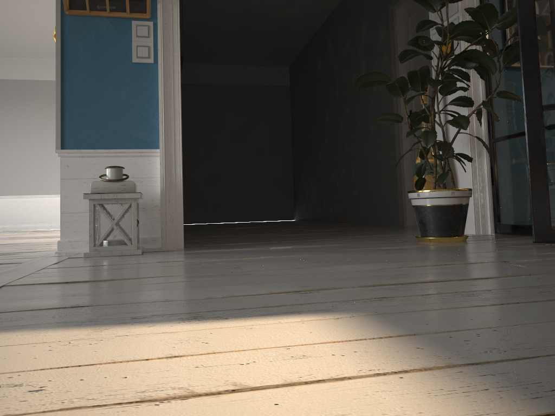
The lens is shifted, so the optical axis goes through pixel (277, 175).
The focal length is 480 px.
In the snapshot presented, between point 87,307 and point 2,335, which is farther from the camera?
point 87,307

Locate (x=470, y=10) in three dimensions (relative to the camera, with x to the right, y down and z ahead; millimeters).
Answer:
(1007, -862, 2507)

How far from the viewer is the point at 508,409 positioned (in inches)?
19.3

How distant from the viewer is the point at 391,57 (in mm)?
5020

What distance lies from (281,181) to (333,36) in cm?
326

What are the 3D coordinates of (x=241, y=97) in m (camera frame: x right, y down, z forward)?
(-0.68, -1.49, 9.17)

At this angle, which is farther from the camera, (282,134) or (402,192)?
(282,134)

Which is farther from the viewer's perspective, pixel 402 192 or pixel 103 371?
pixel 402 192

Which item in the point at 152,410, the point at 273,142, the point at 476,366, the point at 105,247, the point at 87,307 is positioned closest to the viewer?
the point at 152,410

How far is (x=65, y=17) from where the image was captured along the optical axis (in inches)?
112

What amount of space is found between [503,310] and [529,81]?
5.80 feet

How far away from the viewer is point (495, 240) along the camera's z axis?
2692 millimetres

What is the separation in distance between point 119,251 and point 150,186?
515 millimetres

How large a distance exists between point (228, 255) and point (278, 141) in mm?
7025

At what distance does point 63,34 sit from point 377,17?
3.57m

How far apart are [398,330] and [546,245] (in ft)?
6.07

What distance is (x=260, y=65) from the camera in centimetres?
924

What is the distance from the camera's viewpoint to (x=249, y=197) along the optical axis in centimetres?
904

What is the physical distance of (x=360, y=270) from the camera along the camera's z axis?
1.61 metres

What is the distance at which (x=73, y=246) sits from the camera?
8.98 feet

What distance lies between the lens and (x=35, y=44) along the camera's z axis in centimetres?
775

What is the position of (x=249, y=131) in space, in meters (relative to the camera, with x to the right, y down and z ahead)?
(-0.54, -0.83, 9.14)

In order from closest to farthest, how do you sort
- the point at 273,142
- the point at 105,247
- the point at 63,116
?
the point at 105,247, the point at 63,116, the point at 273,142
